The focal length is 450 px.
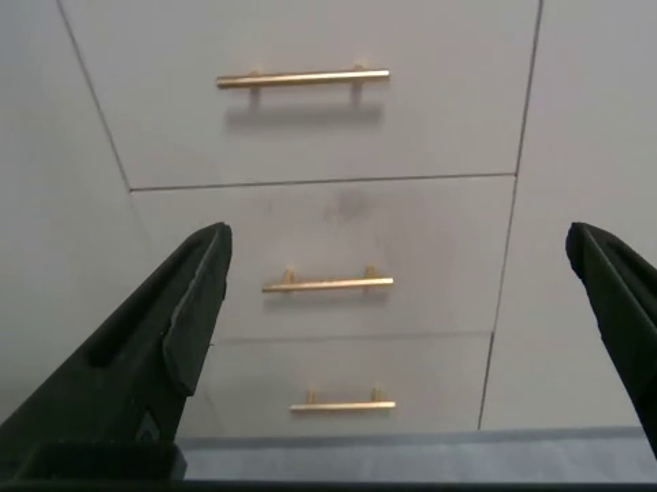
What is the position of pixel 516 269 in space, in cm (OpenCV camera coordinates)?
(22.9, 2.9, 52.2)

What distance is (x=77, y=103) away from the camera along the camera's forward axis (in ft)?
1.39

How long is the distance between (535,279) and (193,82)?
43.6cm

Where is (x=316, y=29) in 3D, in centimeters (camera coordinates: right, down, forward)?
(-0.9, -18.1, 37.3)

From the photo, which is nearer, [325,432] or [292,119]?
[292,119]

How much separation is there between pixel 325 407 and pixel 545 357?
33.2 centimetres

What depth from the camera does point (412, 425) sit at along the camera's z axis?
728 millimetres

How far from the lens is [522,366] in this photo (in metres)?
0.63

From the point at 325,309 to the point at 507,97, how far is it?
32.7cm

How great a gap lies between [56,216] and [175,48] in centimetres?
23.9

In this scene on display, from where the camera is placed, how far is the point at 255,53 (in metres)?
0.39

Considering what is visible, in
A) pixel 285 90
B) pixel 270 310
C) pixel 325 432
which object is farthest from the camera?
pixel 325 432

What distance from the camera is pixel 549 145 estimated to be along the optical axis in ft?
1.40

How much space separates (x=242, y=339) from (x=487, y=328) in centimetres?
33.0

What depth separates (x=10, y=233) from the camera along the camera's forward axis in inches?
20.60

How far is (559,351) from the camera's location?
23.82 inches

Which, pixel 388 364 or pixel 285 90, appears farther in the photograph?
pixel 388 364

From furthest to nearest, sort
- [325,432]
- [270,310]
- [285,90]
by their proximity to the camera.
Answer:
[325,432] > [270,310] > [285,90]

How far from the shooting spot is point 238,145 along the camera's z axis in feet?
1.46

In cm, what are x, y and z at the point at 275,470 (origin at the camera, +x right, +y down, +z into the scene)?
(-8.9, 38.9, 77.8)

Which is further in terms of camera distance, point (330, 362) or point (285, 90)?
point (330, 362)

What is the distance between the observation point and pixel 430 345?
60.6 cm

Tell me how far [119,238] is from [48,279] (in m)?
0.12
